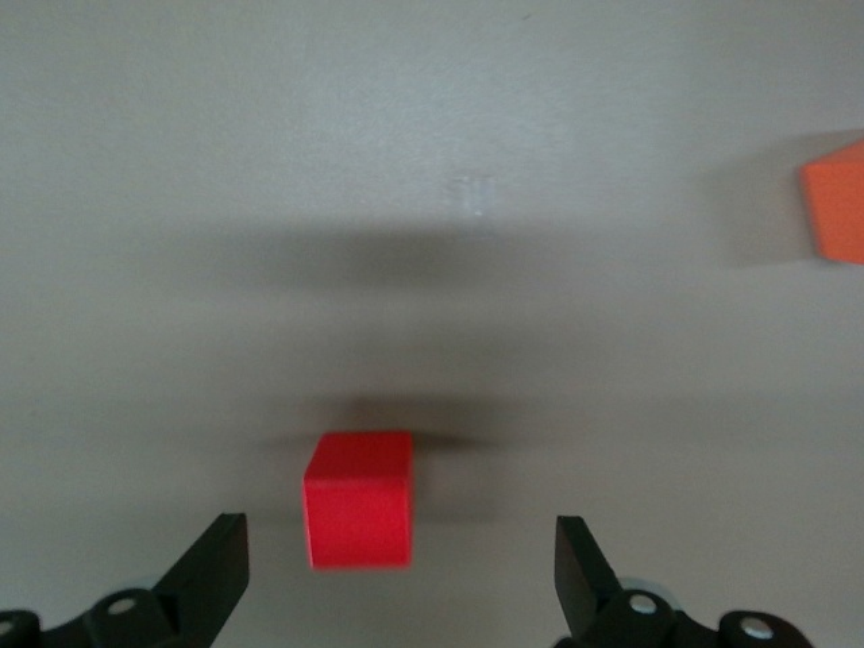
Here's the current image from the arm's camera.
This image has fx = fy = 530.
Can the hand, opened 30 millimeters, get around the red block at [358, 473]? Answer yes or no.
no
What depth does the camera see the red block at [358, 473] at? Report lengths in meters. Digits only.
0.246
